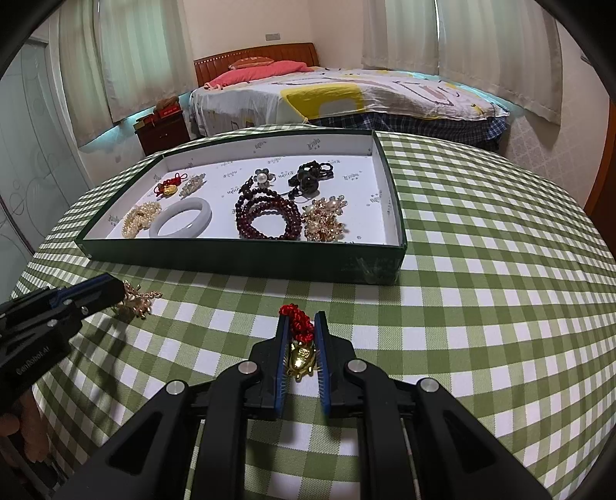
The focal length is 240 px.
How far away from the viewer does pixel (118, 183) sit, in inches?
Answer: 15.1 in or so.
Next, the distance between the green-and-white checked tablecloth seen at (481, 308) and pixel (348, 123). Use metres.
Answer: ~0.550 m
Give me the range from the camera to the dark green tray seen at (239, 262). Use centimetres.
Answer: The dark green tray seen at (239, 262) sits about 14.8 cm away.
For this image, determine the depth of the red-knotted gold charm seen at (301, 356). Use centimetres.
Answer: The camera is 11.7 cm from the red-knotted gold charm seen at (301, 356).
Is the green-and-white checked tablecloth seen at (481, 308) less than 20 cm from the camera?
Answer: Yes
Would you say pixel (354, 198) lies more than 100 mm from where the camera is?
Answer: Yes
